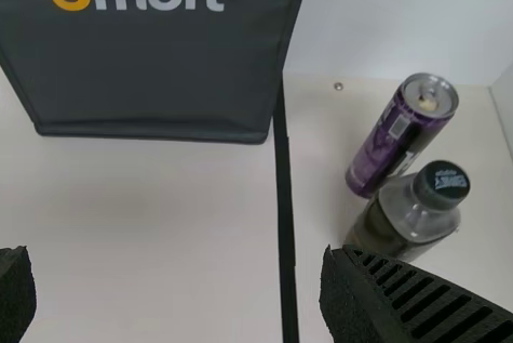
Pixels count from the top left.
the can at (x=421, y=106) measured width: 0.054 m
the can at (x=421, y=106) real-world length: 0.154 m
